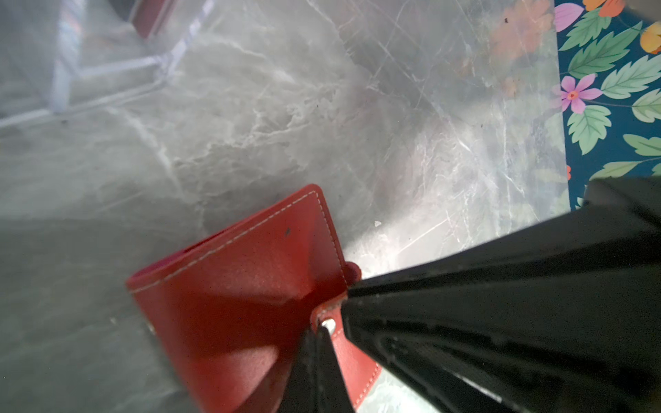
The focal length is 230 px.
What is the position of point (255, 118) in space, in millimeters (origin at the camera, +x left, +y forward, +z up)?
(29, 104, 38)

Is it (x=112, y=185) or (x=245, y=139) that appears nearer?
(x=112, y=185)

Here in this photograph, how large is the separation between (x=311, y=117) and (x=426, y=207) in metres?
0.11

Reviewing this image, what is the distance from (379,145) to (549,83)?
1.341 ft

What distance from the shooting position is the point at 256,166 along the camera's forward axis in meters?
0.10

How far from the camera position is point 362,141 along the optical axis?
0.459 ft

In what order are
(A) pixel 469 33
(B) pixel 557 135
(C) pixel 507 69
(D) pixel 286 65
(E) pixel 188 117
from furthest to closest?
1. (B) pixel 557 135
2. (C) pixel 507 69
3. (A) pixel 469 33
4. (D) pixel 286 65
5. (E) pixel 188 117

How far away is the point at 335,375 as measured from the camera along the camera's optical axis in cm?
6.9

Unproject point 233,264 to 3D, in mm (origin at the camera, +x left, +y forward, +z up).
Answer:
(30, 81, -19)

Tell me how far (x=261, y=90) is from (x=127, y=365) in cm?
11.2

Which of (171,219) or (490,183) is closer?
(171,219)

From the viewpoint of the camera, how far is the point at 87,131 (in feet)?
0.25

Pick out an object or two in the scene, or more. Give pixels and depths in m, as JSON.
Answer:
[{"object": "glossy grey marble-look tabletop", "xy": [411, 232], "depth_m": 0.165}]

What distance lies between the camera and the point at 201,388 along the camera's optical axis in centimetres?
7.6

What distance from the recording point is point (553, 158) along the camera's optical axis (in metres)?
0.37

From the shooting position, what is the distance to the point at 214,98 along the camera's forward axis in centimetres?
9.5

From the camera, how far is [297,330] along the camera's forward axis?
9.4cm

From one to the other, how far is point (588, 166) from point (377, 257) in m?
0.53
